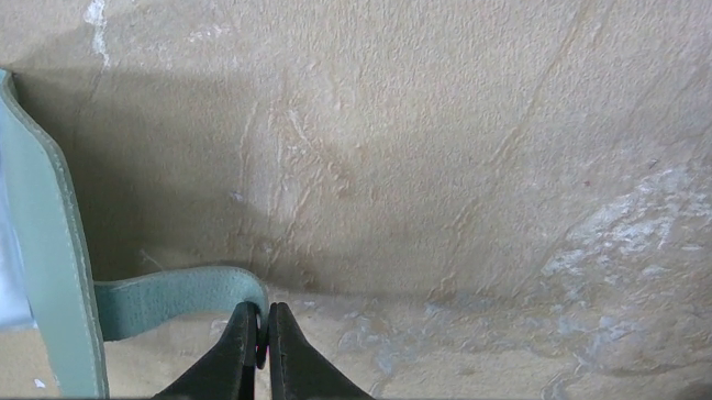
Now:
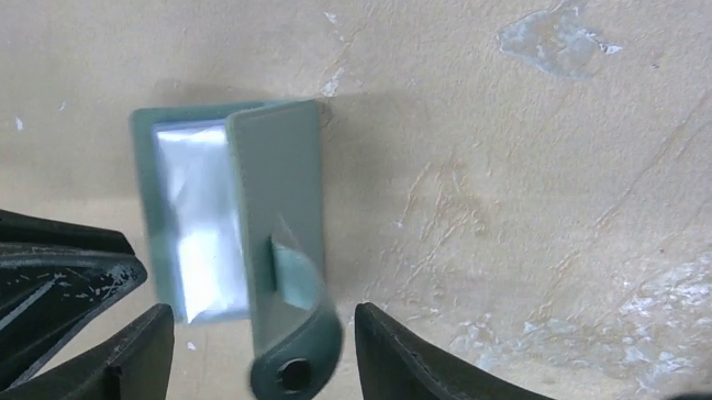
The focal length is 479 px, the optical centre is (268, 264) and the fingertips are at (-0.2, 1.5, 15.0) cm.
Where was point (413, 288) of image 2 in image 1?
[276, 278]
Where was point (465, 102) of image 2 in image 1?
[283, 3]
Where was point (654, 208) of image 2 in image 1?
[569, 123]
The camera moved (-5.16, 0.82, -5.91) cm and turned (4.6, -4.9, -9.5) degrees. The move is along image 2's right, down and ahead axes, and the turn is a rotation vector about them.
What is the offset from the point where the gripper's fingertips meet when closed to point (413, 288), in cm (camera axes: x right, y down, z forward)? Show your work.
Same point in image 1: (276, 278)
Lens distortion: small
Corrected for the turn = (276, 278) rotated by (-4.6, 4.9, 9.5) degrees = (311, 321)
Disparity in x = 311 − 413 = -102 px
Pixels from centre = 311 − 268 = 43 px
Depth = (focal length × move right − pixels from centre × move ahead) ÷ disparity = (479 × (-5.16) − 43 × (-5.91)) ÷ (-102) = (-2471.64 − (-254.13)) ÷ (-102) = -2217.51 ÷ (-102) = 21.7 cm
Right of the camera = (x − centre x) × depth ÷ focal length = (413 − 268) × 21.7 ÷ 479 = 6.6 cm
Down from the camera = (y − centre y) × depth ÷ focal length = (288 − 264) × 21.7 ÷ 479 = 1.1 cm
Offset = (right, down, depth) − fingertips = (6.6, 1.1, 21.7) − (-0.2, 1.5, 15.0) = (6.8, -0.4, 6.7) cm
If I closed now, would that point be between the fingertips? no
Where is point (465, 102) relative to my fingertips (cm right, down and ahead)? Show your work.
Same point in image 1: (283, 3)
Lens distortion: small
Corrected for the turn = (283, 3) rotated by (-4.6, 4.9, 9.5) degrees = (361, 58)
Disparity in x = 361 − 465 = -104 px
Pixels from centre = 361 − 268 = 93 px
Depth = (focal length × move right − pixels from centre × move ahead) ÷ disparity = (479 × (-5.16) − 93 × (-5.91)) ÷ (-104) = (-2471.64 − (-549.63)) ÷ (-104) = -1922.01 ÷ (-104) = 18.5 cm
Right of the camera = (x − centre x) × depth ÷ focal length = (465 − 268) × 18.5 ÷ 479 = 7.6 cm
Down from the camera = (y − centre y) × depth ÷ focal length = (102 − 264) × 18.5 ÷ 479 = -6.3 cm
Offset = (right, down, depth) − fingertips = (7.6, -6.3, 18.5) − (-0.2, 1.5, 15.0) = (7.8, -7.8, 3.5) cm
If I closed now, would that point be between the fingertips? no
